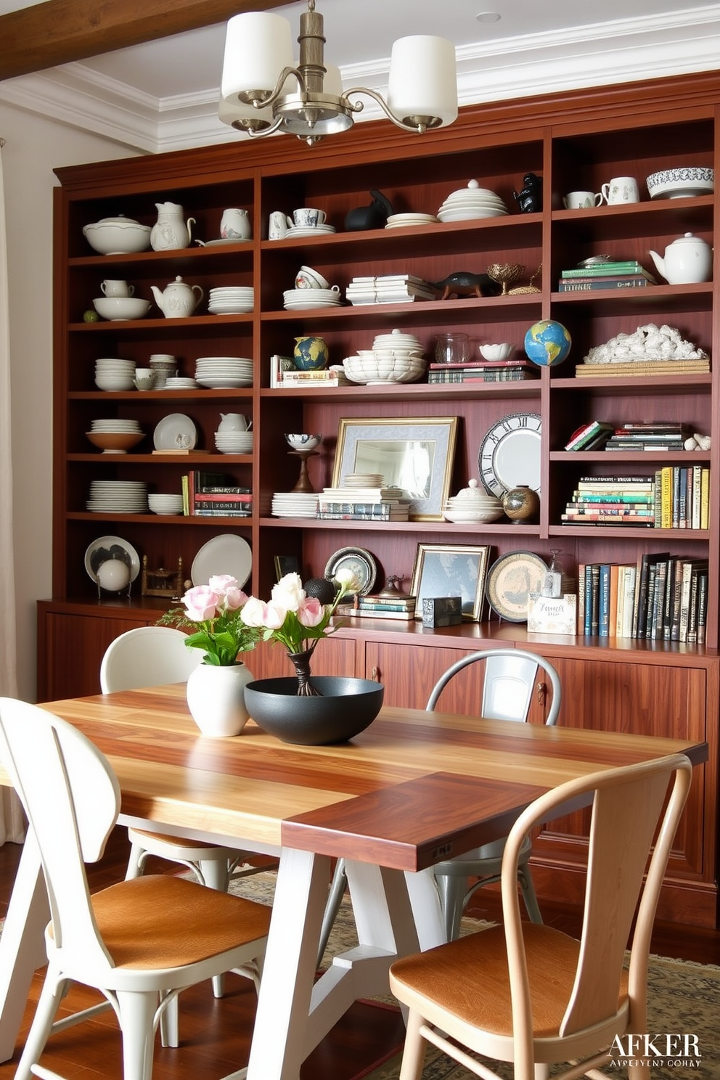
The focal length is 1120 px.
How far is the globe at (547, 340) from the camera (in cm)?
372.1
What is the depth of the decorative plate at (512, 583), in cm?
406.2
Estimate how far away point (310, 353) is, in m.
4.324
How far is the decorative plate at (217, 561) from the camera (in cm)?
475.0
